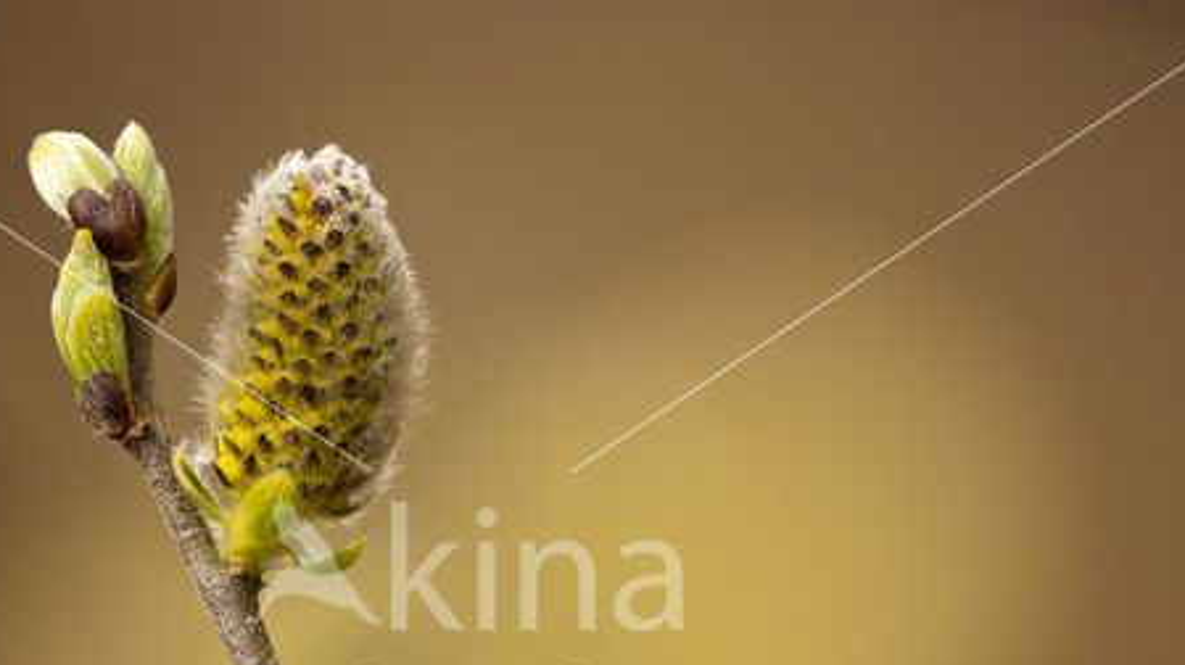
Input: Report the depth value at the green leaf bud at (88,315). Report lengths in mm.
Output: That's 156 millimetres.
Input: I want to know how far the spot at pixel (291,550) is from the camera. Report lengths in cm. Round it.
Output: The spot at pixel (291,550) sits about 16 centimetres away.
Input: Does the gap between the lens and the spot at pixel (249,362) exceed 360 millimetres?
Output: no
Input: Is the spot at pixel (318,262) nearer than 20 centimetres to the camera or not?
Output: yes
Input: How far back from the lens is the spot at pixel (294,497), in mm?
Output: Looks like 162 millimetres.
